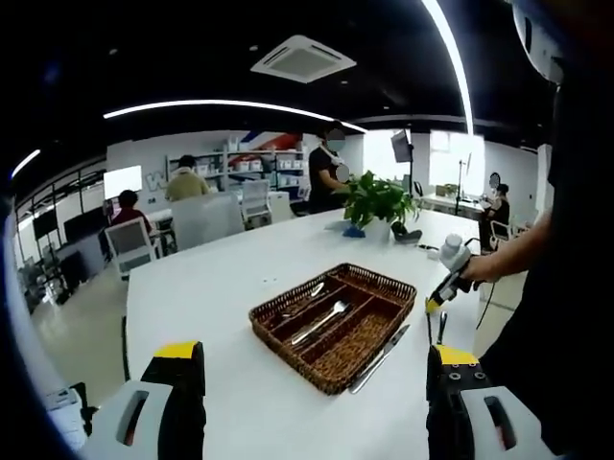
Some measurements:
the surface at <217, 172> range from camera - 4.49 metres
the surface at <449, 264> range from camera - 0.39 metres
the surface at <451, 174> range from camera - 4.25 metres
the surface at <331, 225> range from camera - 1.17 metres
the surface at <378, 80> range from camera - 2.55 metres
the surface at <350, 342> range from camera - 0.39 metres
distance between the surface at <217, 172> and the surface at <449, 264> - 5.44 metres
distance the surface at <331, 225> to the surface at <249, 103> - 3.50 metres
